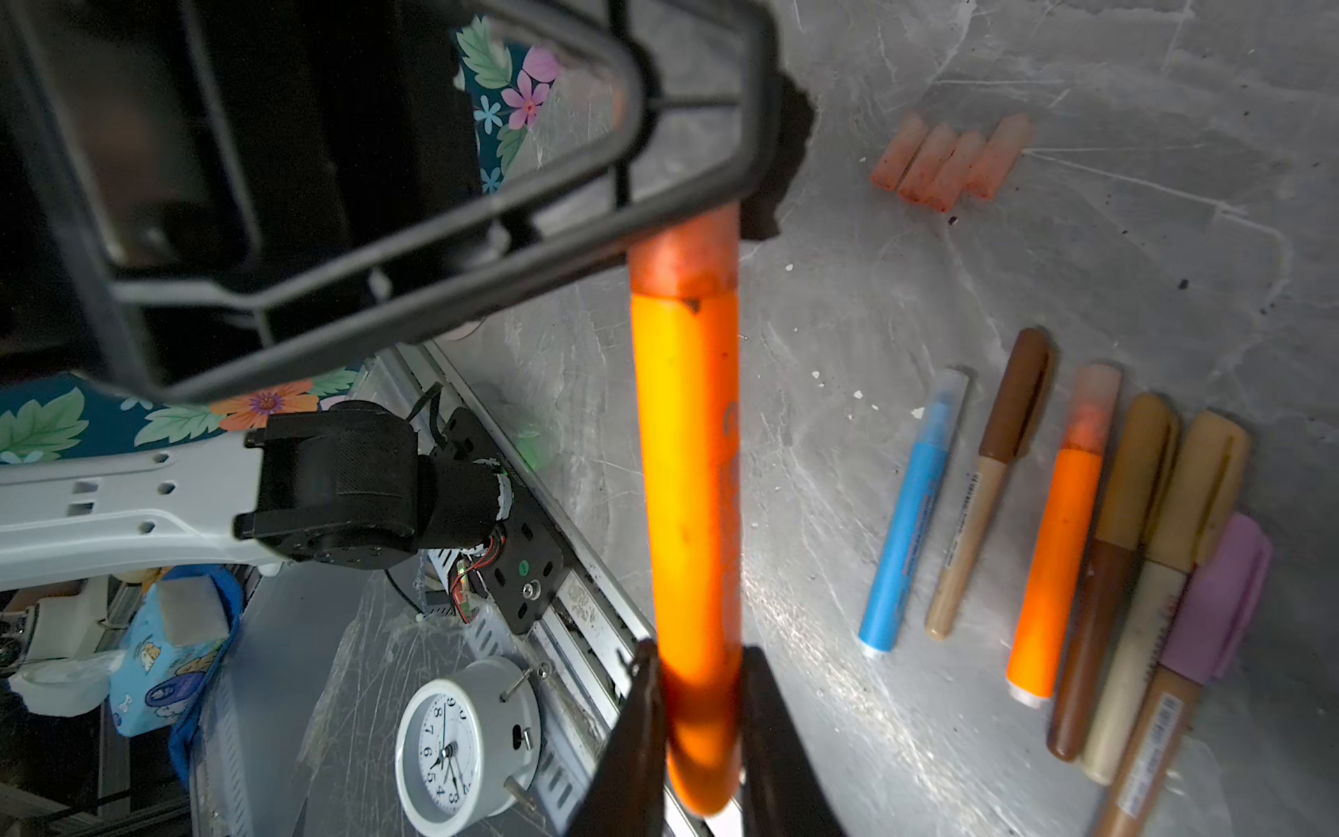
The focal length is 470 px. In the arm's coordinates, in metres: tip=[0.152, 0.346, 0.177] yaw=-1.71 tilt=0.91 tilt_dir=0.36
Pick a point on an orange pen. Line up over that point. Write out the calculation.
Orange pen: pixel (1057, 556)
Going straight down, the gripper lands at: (693, 675)
Offset right in the picture ~ 0.077 m
Offset up in the picture ~ 0.025 m
Picture right, in the arm's axes = (cos(yaw), sin(yaw)) = (cos(-1.71), sin(-1.71)) = (-0.139, -0.990)
Picture up, in the arm's axes = (-sin(yaw), cos(yaw)) = (0.990, -0.139)
Move = offset right * picture right + offset up * picture up = 0.077 * (-0.139, -0.990) + 0.025 * (0.990, -0.139) = (0.014, -0.080) m
Target = tip + move = (0.152, 0.346) + (0.014, -0.080) = (0.166, 0.266) m
Length of the move = sqrt(0.014**2 + (-0.080)**2) = 0.081 m
Already lined up (within 0.02 m)? 0.081 >= 0.02, so no
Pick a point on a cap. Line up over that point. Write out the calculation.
Cap: pixel (1020, 399)
Going straight down, the gripper lands at: (693, 675)
Offset right in the picture ~ 0.075 m
Offset up in the picture ~ 0.087 m
Picture right, in the arm's axes = (cos(yaw), sin(yaw)) = (cos(-1.71), sin(-1.71)) = (-0.139, -0.990)
Picture up, in the arm's axes = (-sin(yaw), cos(yaw)) = (0.990, -0.139)
Move = offset right * picture right + offset up * picture up = 0.075 * (-0.139, -0.990) + 0.087 * (0.990, -0.139) = (0.076, -0.086) m
Target = tip + move = (0.152, 0.346) + (0.076, -0.086) = (0.228, 0.260) m
Length of the move = sqrt(0.076**2 + (-0.086)**2) = 0.115 m
Already lined up (within 0.02 m)? 0.115 >= 0.02, so no
